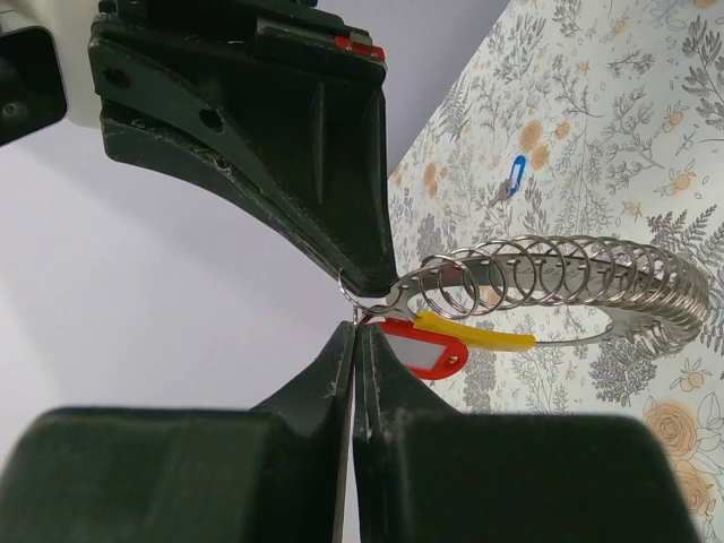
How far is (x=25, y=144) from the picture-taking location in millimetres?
795

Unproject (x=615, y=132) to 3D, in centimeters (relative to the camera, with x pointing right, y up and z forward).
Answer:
(24.2, 13.9, 42.0)

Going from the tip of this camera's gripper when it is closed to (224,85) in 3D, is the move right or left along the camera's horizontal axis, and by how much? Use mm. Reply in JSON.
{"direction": "left", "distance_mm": 45}

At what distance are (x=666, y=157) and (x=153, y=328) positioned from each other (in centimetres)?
74.5

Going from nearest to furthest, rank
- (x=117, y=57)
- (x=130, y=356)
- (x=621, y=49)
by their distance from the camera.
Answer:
(x=117, y=57), (x=621, y=49), (x=130, y=356)

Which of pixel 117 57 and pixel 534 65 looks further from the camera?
pixel 534 65

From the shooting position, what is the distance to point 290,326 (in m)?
0.839

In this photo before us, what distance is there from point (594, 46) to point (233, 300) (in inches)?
26.38

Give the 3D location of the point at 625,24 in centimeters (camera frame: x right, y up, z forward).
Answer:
(25.8, 25.1, 43.0)

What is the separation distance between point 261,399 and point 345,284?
0.665m

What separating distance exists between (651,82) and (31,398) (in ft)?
2.833

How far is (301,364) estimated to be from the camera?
0.815 m

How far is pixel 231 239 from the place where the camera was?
87.1cm

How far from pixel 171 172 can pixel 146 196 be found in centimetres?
76.4

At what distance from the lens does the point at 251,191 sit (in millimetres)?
156

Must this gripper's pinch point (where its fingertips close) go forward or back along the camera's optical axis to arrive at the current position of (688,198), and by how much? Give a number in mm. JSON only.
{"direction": "forward", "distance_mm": 194}

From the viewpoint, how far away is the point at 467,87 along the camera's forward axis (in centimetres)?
71.1

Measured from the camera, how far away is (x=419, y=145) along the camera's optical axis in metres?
0.855

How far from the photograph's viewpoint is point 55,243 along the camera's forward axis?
2.437 ft

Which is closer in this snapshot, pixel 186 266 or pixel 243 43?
pixel 243 43

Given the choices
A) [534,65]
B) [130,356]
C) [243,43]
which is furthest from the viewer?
[130,356]

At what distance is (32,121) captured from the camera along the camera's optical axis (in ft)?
0.546

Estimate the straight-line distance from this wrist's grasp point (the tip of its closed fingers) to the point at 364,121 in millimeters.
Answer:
83

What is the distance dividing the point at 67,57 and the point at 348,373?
157 millimetres

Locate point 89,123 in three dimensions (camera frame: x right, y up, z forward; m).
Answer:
(-0.111, 0.062, 0.176)

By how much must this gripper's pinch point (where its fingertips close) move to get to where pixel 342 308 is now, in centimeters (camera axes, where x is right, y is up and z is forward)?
(-4.2, -4.4, 74.9)

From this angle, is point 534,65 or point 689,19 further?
point 534,65
